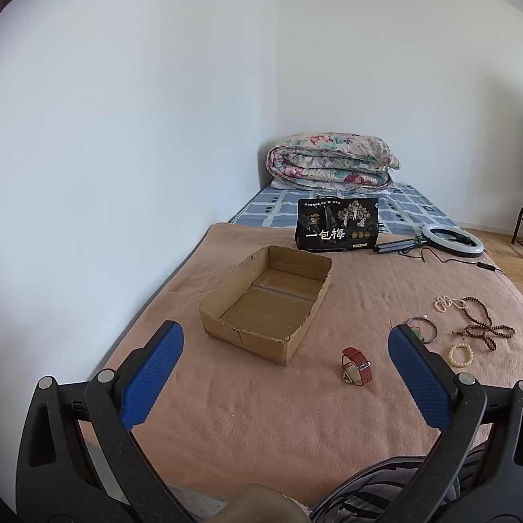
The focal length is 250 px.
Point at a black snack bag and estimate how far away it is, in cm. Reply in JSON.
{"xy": [330, 224], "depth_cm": 67.1}
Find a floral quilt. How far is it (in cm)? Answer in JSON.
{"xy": [326, 160], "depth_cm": 129.5}
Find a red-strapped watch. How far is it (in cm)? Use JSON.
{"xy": [357, 373], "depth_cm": 33.1}
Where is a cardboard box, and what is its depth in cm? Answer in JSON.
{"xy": [263, 309], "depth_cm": 47.6}
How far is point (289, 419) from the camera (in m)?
0.281
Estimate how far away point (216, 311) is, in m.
0.440
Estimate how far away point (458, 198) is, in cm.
164.9
